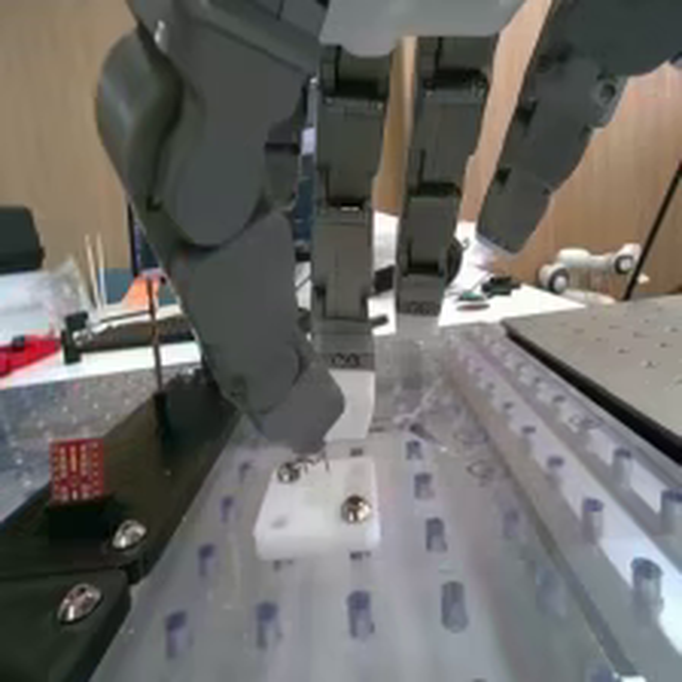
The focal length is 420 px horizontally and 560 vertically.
dist the surface at (567, 628) to the surface at (47, 138) = 3.32 metres
line length the surface at (470, 583) to the surface at (101, 205) = 3.08 metres
the surface at (101, 205) compared to the surface at (470, 583), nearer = The surface at (470, 583)
depth to the surface at (555, 275) = 2.26 metres
farther from viewpoint the surface at (567, 628) vs the surface at (47, 138) = The surface at (47, 138)
sensor-to-surface at (589, 153) distance = 2.47 metres
camera-to-surface at (114, 455) distance = 0.20 metres
